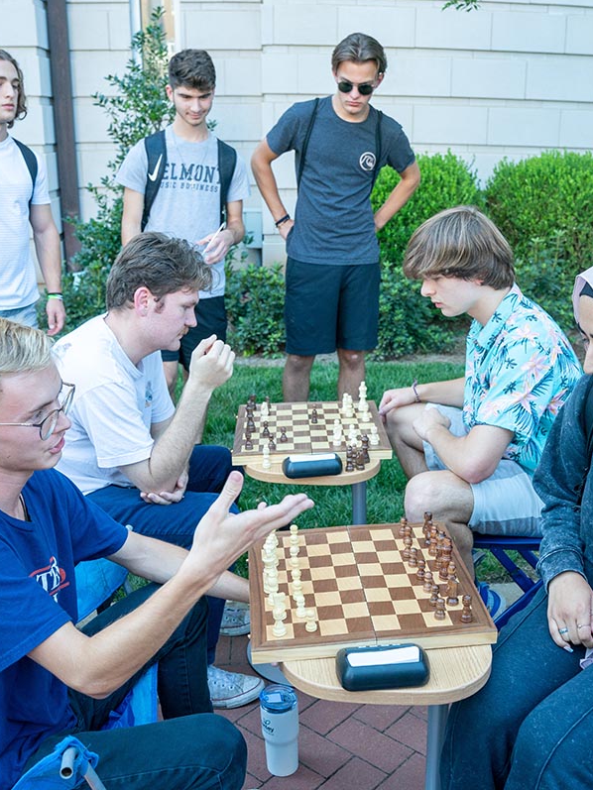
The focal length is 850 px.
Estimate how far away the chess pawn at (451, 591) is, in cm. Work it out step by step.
Opposite edges: (452, 576), (452, 606)
Physical size ≈ 7.9 cm
Size in pixels = 606 - 576 = 30 px
Depth = focal length · physical size / size in pixels = 850 · 7.9 / 30 = 223.8 cm
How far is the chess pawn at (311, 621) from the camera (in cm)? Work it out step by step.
Opposite edges: (310, 607), (311, 633)
Physical size ≈ 6.4 cm
Size in pixels = √((311 - 310)² + (633 - 607)²) = 26 px
Depth = focal length · physical size / size in pixels = 850 · 6.4 / 26 = 209.2 cm
